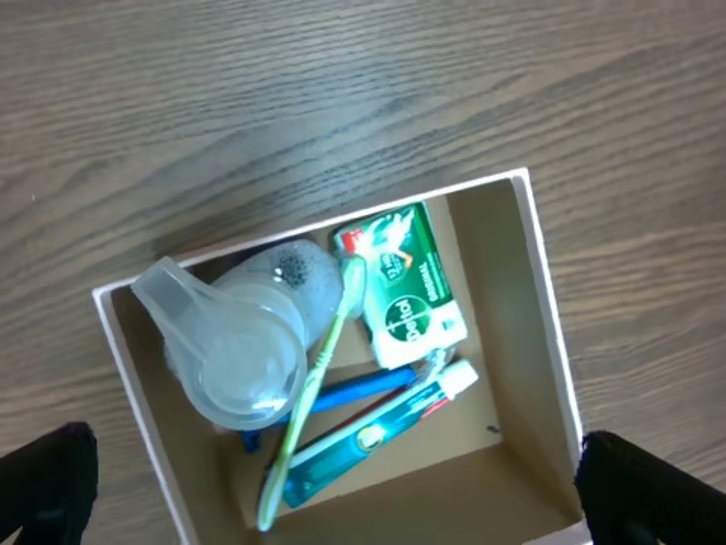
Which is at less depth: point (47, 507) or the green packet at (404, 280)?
Point (47, 507)
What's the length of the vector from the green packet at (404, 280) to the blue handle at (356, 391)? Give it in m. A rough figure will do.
0.08 m
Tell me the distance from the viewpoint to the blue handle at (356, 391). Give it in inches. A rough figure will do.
12 in
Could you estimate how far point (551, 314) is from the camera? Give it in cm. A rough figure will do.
22 cm
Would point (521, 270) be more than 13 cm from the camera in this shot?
Yes
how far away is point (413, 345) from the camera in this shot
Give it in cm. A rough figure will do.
29 cm
